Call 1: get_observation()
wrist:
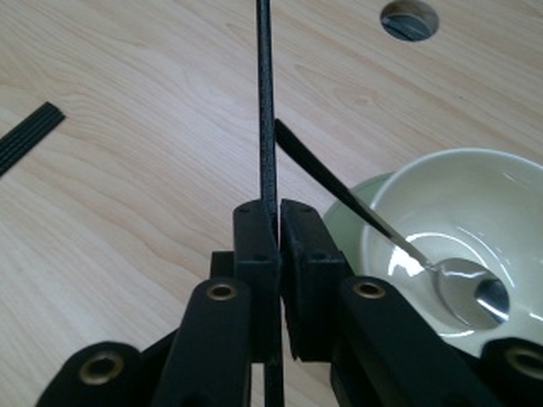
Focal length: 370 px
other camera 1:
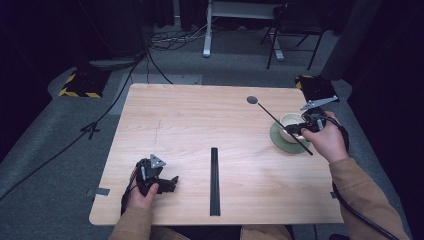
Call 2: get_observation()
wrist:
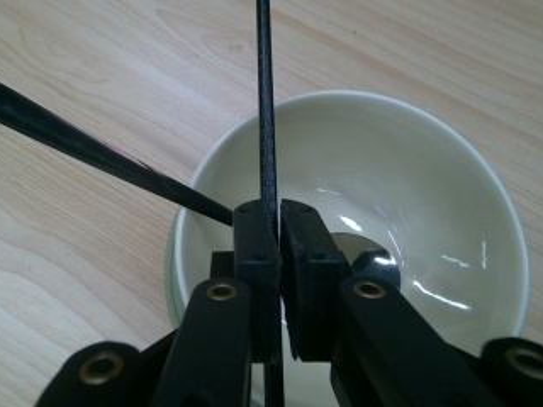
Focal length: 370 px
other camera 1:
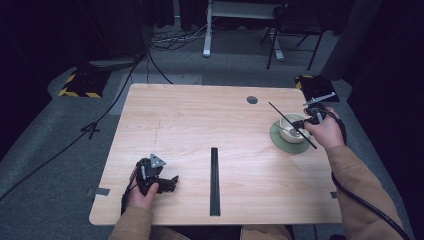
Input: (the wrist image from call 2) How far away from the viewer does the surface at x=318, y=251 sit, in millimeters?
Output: The surface at x=318, y=251 sits about 79 mm away.
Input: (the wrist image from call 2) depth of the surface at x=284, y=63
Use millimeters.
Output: The surface at x=284, y=63 sits about 235 mm away.
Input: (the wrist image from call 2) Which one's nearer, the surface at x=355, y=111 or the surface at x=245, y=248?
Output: The nearer one is the surface at x=245, y=248.
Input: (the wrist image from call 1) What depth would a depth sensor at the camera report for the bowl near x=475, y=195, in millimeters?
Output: It's about 223 mm away.
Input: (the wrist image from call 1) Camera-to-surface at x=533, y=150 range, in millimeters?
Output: The camera is 286 mm from the surface at x=533, y=150.
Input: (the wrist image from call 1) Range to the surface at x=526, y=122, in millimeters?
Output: Maybe 295 mm.
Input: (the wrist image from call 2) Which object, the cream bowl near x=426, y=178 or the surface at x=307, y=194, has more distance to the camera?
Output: It would be the surface at x=307, y=194.
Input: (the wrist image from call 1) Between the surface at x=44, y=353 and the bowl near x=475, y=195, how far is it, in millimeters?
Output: About 279 mm, straight-line.
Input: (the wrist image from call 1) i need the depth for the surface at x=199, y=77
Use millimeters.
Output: The surface at x=199, y=77 sits about 301 mm away.
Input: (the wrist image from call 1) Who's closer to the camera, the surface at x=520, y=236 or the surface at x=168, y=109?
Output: That would be the surface at x=520, y=236.
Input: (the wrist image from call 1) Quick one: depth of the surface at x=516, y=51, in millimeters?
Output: The surface at x=516, y=51 sits about 320 mm away.
